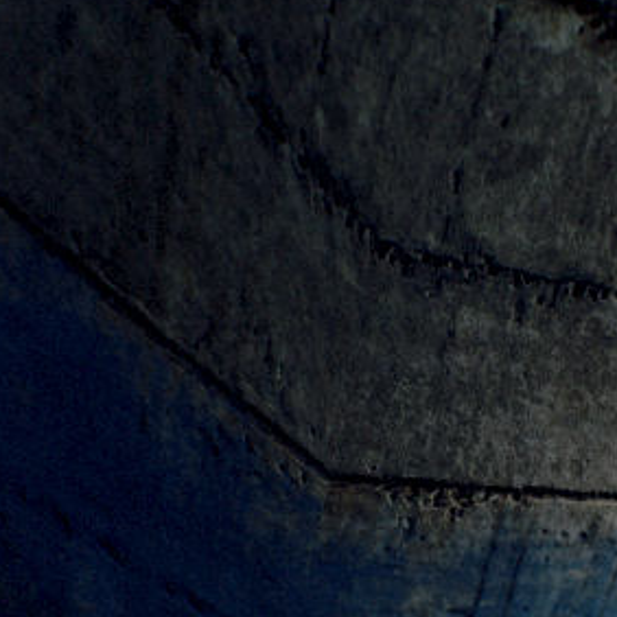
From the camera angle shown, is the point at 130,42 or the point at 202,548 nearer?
the point at 130,42

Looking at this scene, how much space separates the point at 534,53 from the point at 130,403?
66cm

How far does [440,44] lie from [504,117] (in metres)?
0.12

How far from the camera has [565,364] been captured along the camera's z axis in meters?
0.99

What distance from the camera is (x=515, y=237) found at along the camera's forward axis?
0.93 m

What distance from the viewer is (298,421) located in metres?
0.96

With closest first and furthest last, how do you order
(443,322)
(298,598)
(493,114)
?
1. (493,114)
2. (443,322)
3. (298,598)

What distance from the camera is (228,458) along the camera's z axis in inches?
37.9

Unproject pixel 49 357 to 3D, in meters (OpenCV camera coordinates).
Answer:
(-0.29, 0.07, 0.90)

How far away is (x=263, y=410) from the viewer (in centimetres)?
95

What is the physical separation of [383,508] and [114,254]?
0.50 m

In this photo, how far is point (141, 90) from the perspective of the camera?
2.76 ft

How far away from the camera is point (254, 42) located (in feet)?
2.76

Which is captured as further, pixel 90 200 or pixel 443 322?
pixel 443 322

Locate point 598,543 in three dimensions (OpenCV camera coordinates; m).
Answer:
(0.49, 0.40, 1.09)

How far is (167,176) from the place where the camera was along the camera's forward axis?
0.87m

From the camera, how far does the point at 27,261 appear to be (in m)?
0.87

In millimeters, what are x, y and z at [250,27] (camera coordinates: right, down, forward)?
(-52, -298, 838)

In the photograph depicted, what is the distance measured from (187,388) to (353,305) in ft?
0.77

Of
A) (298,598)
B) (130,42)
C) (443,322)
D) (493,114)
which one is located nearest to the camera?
(130,42)

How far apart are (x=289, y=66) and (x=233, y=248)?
8.5 inches

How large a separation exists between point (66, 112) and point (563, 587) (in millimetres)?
999

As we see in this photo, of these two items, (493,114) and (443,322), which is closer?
(493,114)
